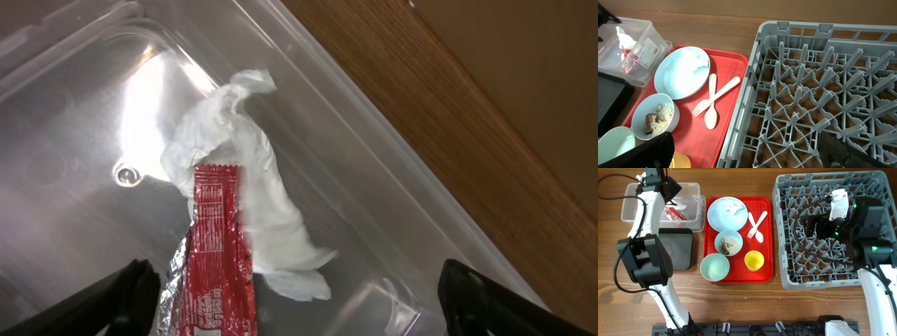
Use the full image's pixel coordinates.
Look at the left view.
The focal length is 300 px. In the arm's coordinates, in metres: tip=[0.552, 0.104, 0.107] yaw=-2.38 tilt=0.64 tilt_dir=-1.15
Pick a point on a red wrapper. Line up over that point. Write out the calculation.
Red wrapper: pixel (222, 252)
Spot straight below the gripper: (263, 247)
Error right in the image ~ -0.022 m
Error up in the image ~ -0.001 m
Image right, in the arm's axes = (cos(yaw), sin(yaw)) = (cos(-2.38), sin(-2.38)) = (-0.724, -0.690)
Image up, in the arm's axes = (-sin(yaw), cos(yaw)) = (0.690, -0.724)
Move = error right * image right + error up * image up = -0.022 * (-0.724, -0.690) + (-0.001) * (0.690, -0.724) = (0.015, 0.016) m
Target = tip + move = (0.552, 0.104) + (0.015, 0.016) = (0.567, 0.120) m
Distance to move = sqrt(0.015**2 + 0.016**2) = 0.022 m
Lined up before the move (within 0.02 m)? 0.022 >= 0.02, so no
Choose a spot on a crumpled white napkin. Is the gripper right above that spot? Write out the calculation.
Crumpled white napkin: pixel (249, 178)
Spot straight below the gripper: (263, 247)
Error right in the image ~ -0.009 m
Error up in the image ~ 0.039 m
Image right, in the arm's axes = (cos(yaw), sin(yaw)) = (cos(-2.38), sin(-2.38)) = (-0.724, -0.690)
Image up, in the arm's axes = (-sin(yaw), cos(yaw)) = (0.690, -0.724)
Move = error right * image right + error up * image up = -0.009 * (-0.724, -0.690) + 0.039 * (0.690, -0.724) = (0.033, -0.022) m
Target = tip + move = (0.552, 0.104) + (0.033, -0.022) = (0.585, 0.082) m
Distance to move = sqrt(0.033**2 + (-0.022)**2) = 0.040 m
Lined up (within 0.02 m)? 0.040 >= 0.02, so no
